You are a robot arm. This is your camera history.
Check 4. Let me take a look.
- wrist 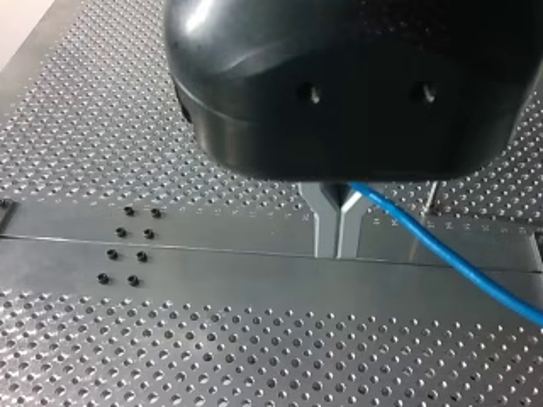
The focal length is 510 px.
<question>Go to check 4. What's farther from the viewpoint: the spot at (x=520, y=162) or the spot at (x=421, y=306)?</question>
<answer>the spot at (x=520, y=162)</answer>
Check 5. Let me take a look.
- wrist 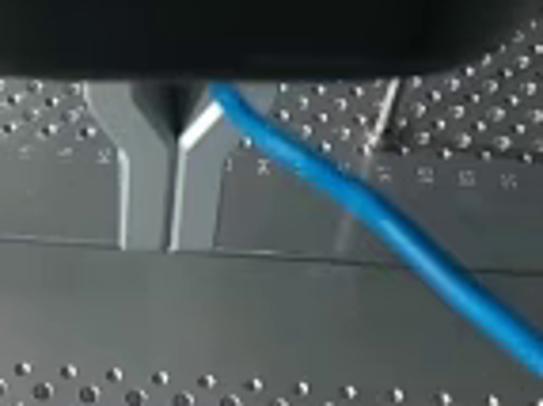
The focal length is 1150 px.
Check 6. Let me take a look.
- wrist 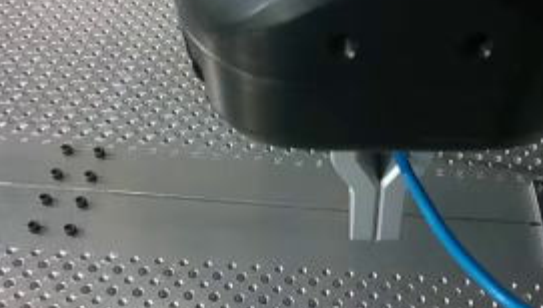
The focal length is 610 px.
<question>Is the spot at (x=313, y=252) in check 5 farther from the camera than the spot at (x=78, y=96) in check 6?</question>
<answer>no</answer>
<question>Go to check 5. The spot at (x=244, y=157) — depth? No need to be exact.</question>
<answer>58 cm</answer>
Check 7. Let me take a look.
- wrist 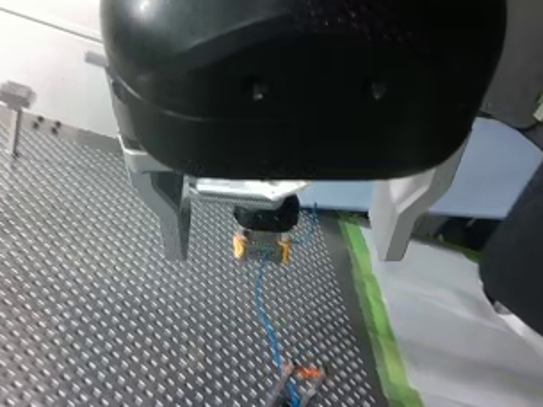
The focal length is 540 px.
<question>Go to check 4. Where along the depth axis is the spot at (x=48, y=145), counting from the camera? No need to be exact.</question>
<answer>66 cm</answer>
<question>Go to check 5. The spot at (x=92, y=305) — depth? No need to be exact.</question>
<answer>51 cm</answer>
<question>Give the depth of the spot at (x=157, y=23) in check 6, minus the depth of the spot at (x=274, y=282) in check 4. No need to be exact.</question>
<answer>22 cm</answer>
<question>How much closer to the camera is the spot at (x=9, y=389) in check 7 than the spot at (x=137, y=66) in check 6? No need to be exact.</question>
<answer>21 cm</answer>
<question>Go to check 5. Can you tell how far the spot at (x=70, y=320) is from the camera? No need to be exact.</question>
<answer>51 cm</answer>
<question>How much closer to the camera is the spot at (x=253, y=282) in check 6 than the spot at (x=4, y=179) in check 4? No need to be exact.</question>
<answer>13 cm</answer>
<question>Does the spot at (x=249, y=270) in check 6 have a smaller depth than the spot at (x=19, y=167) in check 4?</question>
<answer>yes</answer>
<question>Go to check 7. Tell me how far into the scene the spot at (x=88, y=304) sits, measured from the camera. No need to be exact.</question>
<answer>59 cm</answer>
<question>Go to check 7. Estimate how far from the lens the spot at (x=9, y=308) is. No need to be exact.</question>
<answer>55 cm</answer>
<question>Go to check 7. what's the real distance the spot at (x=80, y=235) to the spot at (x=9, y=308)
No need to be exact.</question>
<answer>16 cm</answer>
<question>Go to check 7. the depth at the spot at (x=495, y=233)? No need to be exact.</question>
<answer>103 cm</answer>
